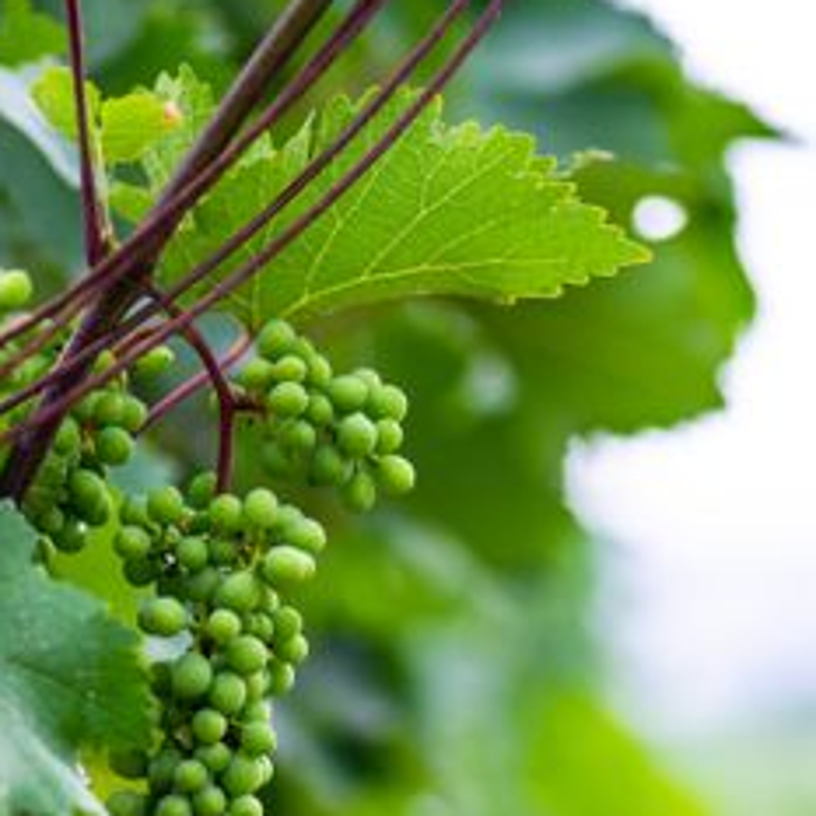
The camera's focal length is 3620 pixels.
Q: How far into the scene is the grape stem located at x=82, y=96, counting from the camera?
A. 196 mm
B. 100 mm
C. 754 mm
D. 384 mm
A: C
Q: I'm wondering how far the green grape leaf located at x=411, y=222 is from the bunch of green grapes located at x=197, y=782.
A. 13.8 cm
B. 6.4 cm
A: A
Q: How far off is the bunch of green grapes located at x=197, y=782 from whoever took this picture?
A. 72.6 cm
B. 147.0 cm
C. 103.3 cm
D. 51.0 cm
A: A
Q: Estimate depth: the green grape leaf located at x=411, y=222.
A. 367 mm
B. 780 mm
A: B
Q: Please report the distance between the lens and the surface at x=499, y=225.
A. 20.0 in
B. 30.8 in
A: B
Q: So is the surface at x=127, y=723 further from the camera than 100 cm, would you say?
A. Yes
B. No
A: B
